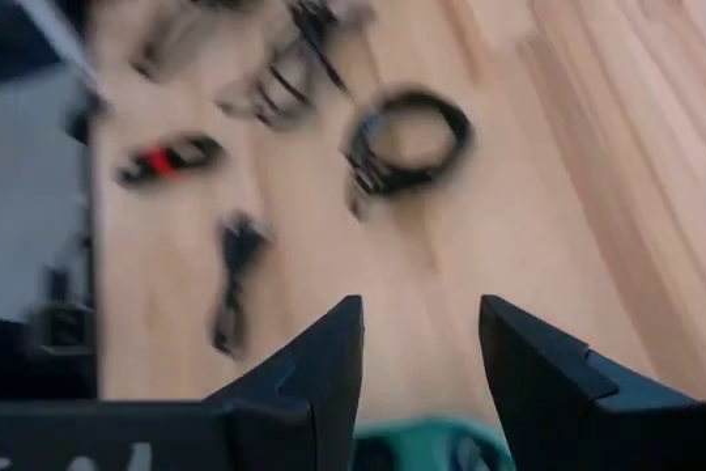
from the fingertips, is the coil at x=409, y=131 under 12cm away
no

